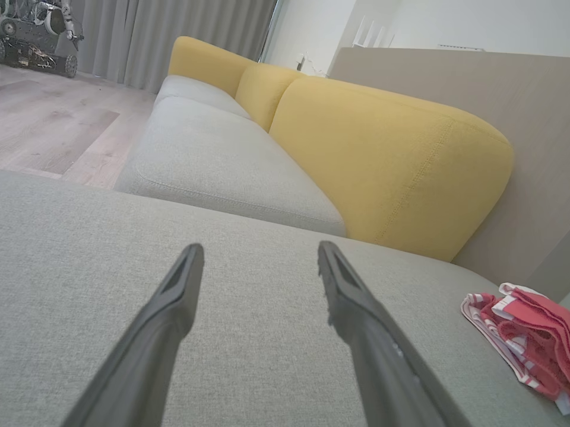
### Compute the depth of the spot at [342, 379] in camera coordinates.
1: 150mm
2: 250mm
2

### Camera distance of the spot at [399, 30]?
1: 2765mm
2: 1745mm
2

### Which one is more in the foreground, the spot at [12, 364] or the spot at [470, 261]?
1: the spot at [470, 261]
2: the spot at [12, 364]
2

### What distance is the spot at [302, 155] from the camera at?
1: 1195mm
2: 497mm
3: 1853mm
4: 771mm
1

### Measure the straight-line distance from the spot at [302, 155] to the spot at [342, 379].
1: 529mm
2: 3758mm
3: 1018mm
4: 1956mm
3

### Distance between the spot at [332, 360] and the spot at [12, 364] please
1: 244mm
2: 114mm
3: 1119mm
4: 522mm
1

